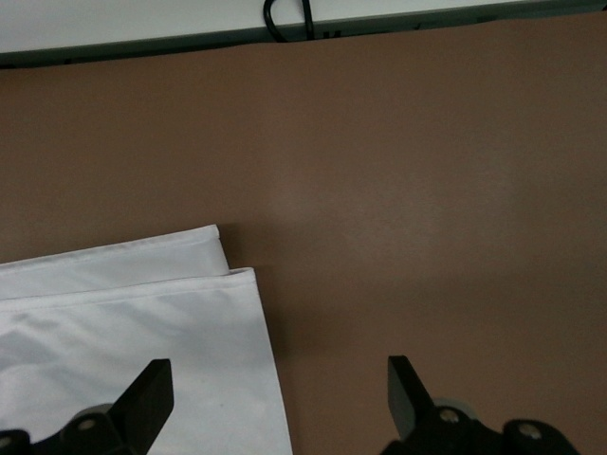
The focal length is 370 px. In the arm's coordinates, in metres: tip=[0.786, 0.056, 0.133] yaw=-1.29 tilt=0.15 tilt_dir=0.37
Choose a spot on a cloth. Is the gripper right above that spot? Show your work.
Cloth: at (77, 345)
Spot straight below the gripper: (293, 308)
Error right in the image: about -0.174 m
Error up in the image: about -0.028 m
Image right, in the arm's axes = (cos(yaw), sin(yaw)) = (cos(-1.29), sin(-1.29)) = (0.277, -0.961)
Image up, in the arm's axes = (-sin(yaw), cos(yaw)) = (0.961, 0.277)
Move = error right * image right + error up * image up = -0.174 * (0.277, -0.961) + (-0.028) * (0.961, 0.277) = (-0.075, 0.159) m
New position = tip + move = (0.786, 0.056) + (-0.075, 0.159) = (0.711, 0.215) m
Distance to move = sqrt((-0.075)^2 + 0.159^2) = 0.176 m
Lined up (within 0.02 m)? 0.176 >= 0.02, so no
